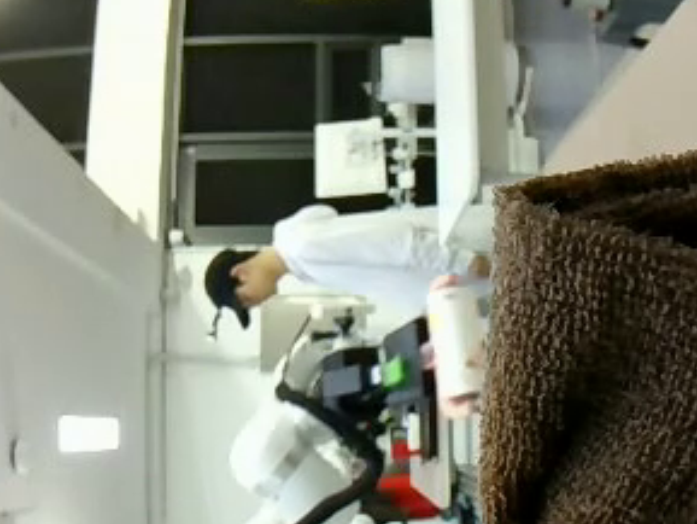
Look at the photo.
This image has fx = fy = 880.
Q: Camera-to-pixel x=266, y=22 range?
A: 588 cm
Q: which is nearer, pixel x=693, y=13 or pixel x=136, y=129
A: pixel x=693, y=13
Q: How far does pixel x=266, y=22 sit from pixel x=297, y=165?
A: 102 cm
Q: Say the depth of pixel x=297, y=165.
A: 588 cm
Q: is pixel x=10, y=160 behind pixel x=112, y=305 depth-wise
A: no
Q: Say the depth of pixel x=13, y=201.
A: 349 cm
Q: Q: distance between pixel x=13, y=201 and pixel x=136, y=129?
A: 210 cm
